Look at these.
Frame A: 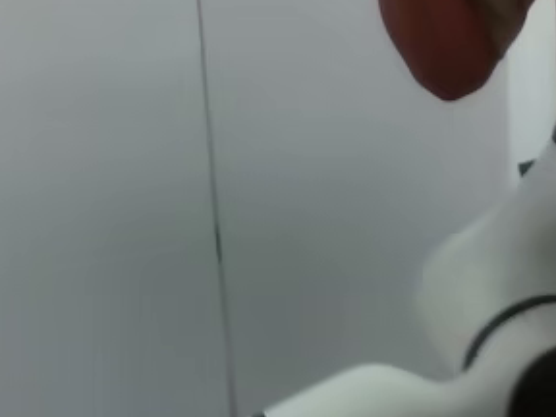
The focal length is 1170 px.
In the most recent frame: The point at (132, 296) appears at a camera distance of 5 feet.
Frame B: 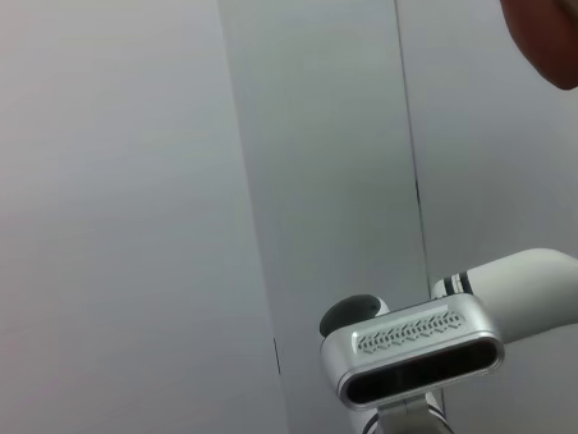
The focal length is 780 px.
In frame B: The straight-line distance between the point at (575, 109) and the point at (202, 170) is 3 feet.
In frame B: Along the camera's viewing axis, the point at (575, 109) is 5 feet out.
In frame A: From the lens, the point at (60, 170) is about 5 feet away.
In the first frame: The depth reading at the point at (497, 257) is 2 feet.
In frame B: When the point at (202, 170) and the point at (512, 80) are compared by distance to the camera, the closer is the point at (202, 170).
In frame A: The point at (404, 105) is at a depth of 5 feet.
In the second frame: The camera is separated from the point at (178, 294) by 3 feet.
